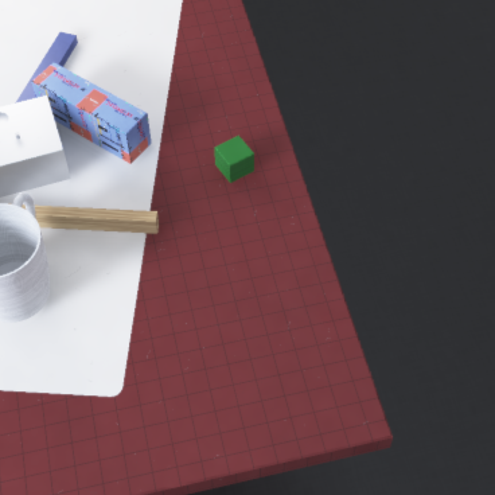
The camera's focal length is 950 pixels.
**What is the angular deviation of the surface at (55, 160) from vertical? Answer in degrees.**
0

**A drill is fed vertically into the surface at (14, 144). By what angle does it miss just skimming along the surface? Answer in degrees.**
89

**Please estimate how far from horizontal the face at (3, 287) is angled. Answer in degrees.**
89

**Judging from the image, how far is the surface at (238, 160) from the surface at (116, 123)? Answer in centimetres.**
15.2

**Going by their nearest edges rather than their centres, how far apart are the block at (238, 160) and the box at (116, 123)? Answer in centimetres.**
8.7

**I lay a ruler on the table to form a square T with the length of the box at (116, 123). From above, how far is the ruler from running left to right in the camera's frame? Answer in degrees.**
54

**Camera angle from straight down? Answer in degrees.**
34

